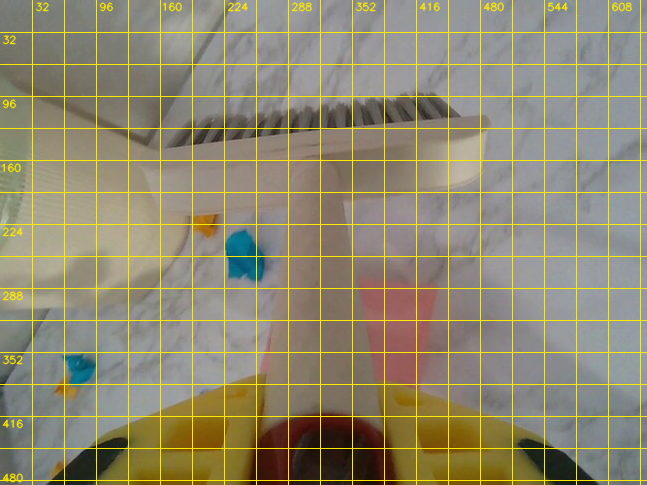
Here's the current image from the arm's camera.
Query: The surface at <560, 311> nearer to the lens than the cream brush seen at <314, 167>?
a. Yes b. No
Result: b
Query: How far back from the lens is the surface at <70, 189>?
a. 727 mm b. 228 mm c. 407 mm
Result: c
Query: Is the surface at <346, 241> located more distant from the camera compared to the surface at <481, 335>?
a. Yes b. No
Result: b
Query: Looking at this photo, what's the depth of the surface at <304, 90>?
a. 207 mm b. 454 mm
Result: b
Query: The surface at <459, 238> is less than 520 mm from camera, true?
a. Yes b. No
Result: a
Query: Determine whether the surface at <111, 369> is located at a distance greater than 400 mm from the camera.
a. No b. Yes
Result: b
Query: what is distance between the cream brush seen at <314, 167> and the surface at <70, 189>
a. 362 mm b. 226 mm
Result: a
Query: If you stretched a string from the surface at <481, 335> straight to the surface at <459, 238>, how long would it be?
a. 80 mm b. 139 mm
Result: a
